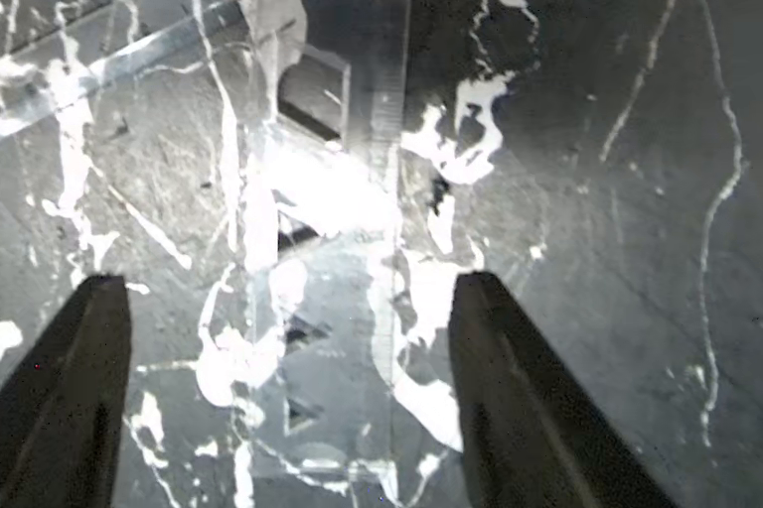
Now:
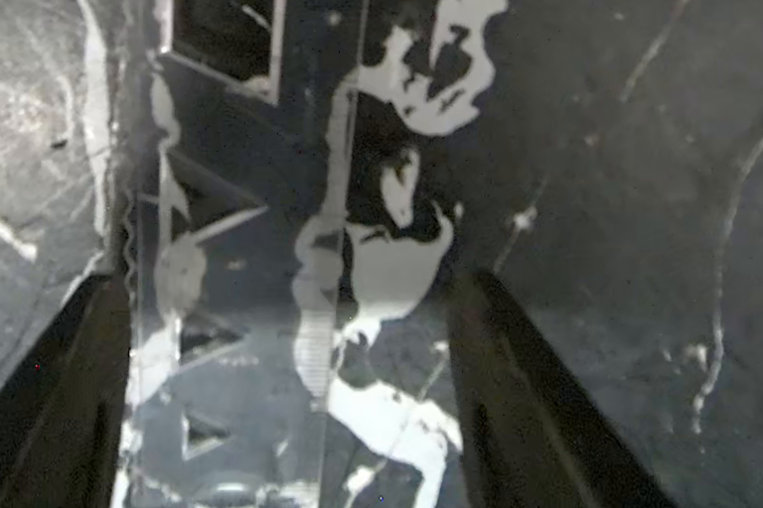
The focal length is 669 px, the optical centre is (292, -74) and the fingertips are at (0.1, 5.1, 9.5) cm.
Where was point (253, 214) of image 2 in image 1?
[336, 239]
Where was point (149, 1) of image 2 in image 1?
[262, 87]
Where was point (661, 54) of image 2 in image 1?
[626, 125]
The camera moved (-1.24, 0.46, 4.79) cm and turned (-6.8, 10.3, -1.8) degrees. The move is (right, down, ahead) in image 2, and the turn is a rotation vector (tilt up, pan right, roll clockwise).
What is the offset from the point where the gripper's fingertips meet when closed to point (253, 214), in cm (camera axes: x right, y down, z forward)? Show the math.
In image 1: (336, 239)
Lens distortion: small, but non-square pixels can throw off triangulation
Depth ≈ 10.0 cm
Right of the camera ≈ -0.6 cm
Down from the camera ≈ 4.0 cm
From the fingertips = (right, down, depth) - fingertips = (-0.6, 4.0, 10.0) - (0.1, 5.1, 9.5) = (-0.7, -1.1, 0.5) cm
Would the fingertips close on that exact spot? maybe
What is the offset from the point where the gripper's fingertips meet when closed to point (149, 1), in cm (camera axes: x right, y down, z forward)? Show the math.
In image 1: (262, 87)
Lens distortion: small, but non-square pixels can throw off triangulation
Depth ≈ 9.2 cm
Right of the camera = (x - centre x) · depth / focal length = (149 - 292) · 9.2 / 669 = -2.0 cm
Down from the camera = (y - centre y) · depth / focal length = (1 - (-74)) · 9.2 / 669 = 1.0 cm
From the fingertips = (right, down, depth) - fingertips = (-2.0, 1.0, 9.2) - (0.1, 5.1, 9.5) = (-2.1, -4.1, -0.3) cm
Would the fingertips close on that exact spot? no
